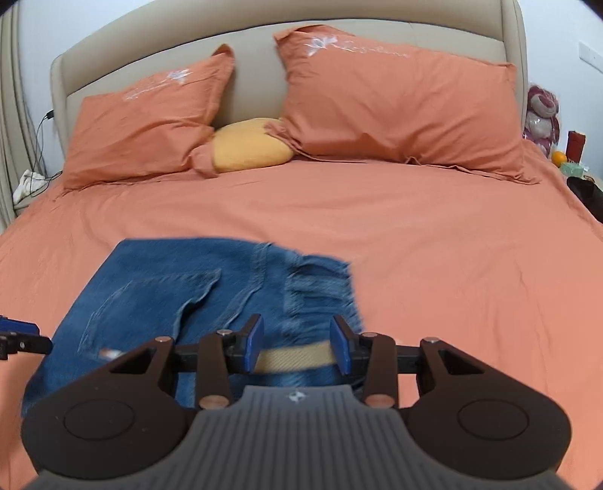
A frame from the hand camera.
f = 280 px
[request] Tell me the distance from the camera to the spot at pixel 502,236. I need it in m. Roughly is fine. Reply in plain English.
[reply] Roughly 0.35 metres.
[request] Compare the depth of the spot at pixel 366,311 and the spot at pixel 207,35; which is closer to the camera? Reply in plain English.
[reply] The closer one is the spot at pixel 366,311.
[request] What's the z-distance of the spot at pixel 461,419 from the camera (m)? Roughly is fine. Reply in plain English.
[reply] The depth is 0.05 metres.
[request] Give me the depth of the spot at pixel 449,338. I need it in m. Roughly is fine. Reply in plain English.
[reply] It's roughly 0.24 metres from the lens.
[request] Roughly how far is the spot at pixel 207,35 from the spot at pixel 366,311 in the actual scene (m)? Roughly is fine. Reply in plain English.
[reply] The distance is about 0.98 metres.
